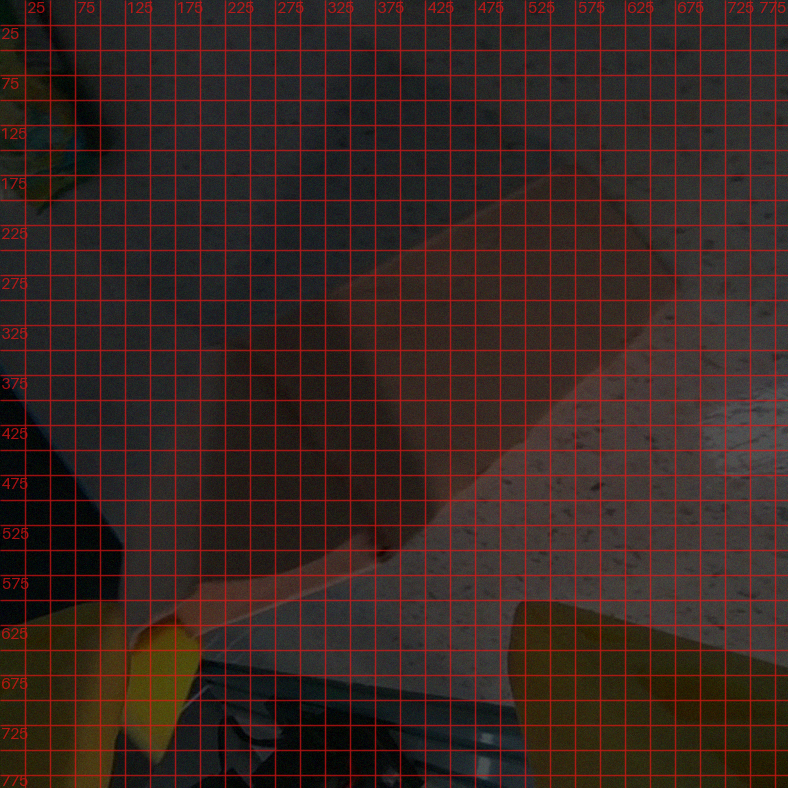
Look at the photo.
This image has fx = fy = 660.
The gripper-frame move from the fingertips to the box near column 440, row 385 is 2 centimetres right, 2 centimetres up and 4 centimetres forward.
